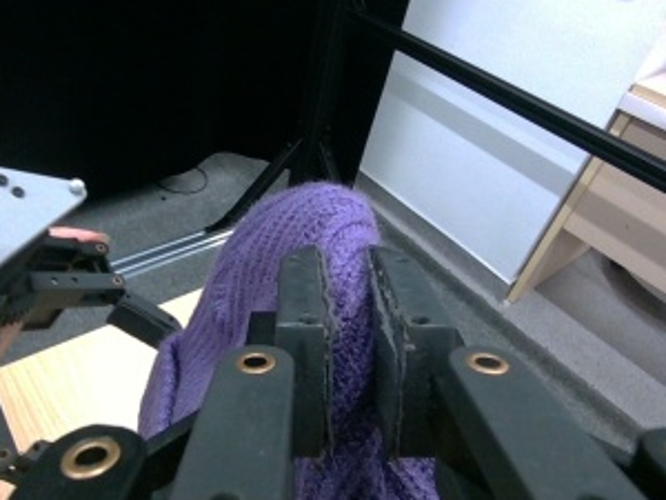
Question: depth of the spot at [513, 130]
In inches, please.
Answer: Roughly 54.0 inches from the viewpoint.

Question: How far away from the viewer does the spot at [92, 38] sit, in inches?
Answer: It's about 47.4 inches away.

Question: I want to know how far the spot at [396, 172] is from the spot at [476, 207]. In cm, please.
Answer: Somewhere around 34.2 centimeters.

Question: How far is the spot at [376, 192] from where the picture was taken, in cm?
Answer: I'd say 186.7 centimeters.

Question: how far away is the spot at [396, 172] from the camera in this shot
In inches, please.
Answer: 69.7 inches.

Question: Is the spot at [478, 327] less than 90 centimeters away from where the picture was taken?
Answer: no

